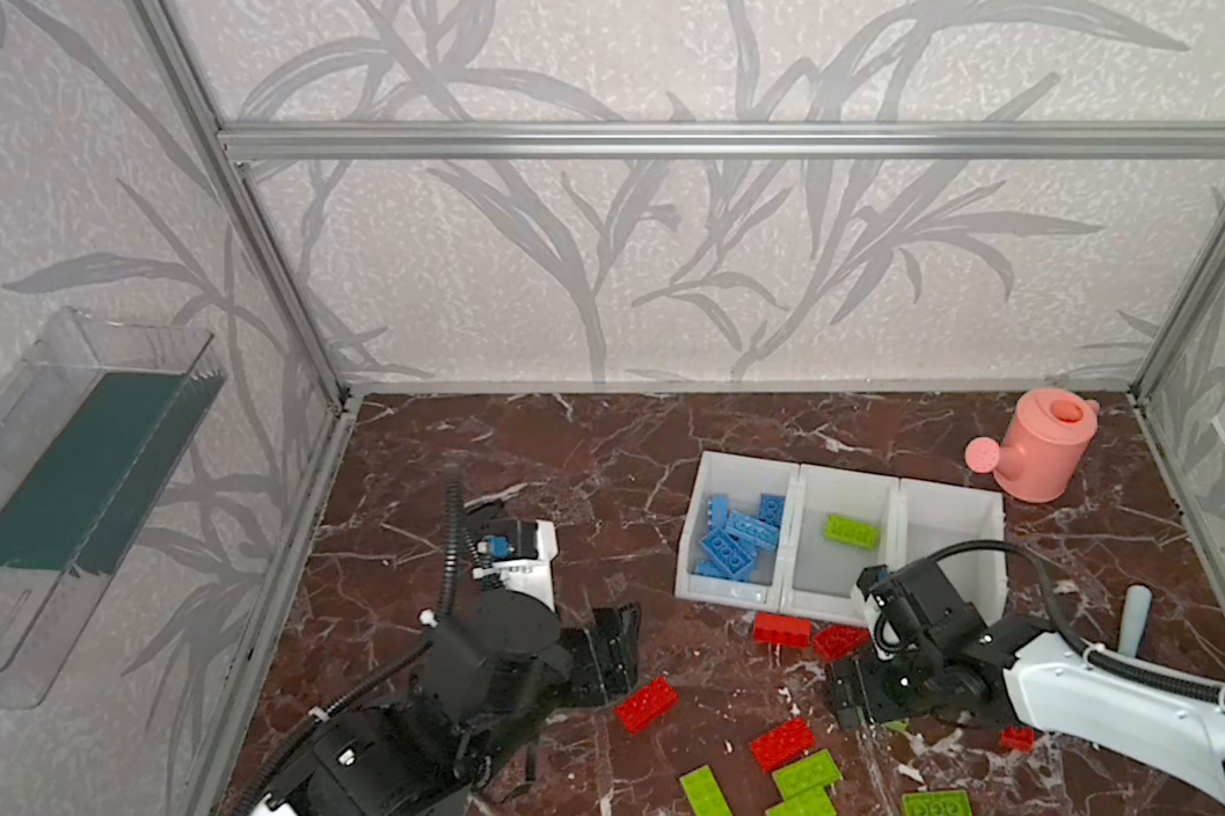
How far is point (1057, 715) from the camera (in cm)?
60.2
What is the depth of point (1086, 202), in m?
1.055
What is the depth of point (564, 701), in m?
0.609
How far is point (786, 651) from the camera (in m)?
0.969
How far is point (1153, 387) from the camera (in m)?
1.241
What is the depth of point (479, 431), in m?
1.189
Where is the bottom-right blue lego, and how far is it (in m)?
(730, 553), 0.995 m
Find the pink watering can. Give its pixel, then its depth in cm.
(1040, 458), 104.6 cm
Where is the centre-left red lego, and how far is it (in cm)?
(641, 711), 90.5 cm
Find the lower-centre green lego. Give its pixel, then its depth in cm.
(804, 811), 83.9 cm
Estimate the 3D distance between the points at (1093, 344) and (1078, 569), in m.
0.366
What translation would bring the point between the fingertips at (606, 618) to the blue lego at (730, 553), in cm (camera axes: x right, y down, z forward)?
11.2, -2.6, 27.8
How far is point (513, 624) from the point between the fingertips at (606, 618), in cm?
20.6
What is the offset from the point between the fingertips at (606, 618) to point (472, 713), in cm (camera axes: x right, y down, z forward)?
-5.4, 1.7, -21.4
